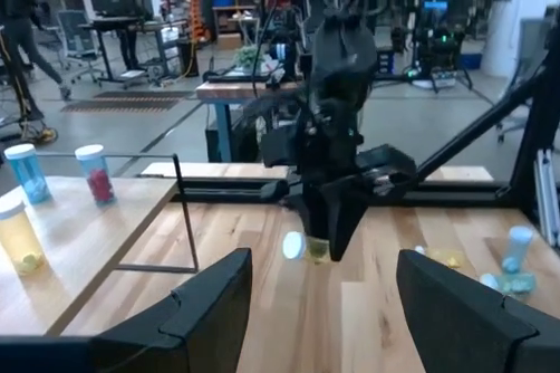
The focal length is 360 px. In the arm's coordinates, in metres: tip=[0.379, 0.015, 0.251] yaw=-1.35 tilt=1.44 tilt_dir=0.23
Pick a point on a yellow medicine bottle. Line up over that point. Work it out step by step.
Yellow medicine bottle: pixel (5, 213)
Spot straight below the gripper: below the picture
Error right in the picture ≈ -0.232 m
Error up in the picture ≈ 0.143 m
Picture right, in the arm's axes = (cos(yaw), sin(yaw)) = (cos(-1.35), sin(-1.35)) = (0.219, -0.976)
Picture up, in the arm's axes = (-sin(yaw), cos(yaw)) = (0.976, 0.219)
Move = error right × picture right + error up × picture up = -0.232 × (0.219, -0.976) + 0.143 × (0.976, 0.219) = (0.089, 0.258) m
New position = tip + move = (0.379, 0.015) + (0.089, 0.258) = (0.468, 0.273) m
Length of the move = √(0.089² + 0.258²) = 0.273 m
Already lined up (within 0.02 m)? 0.273 ≥ 0.02, so no
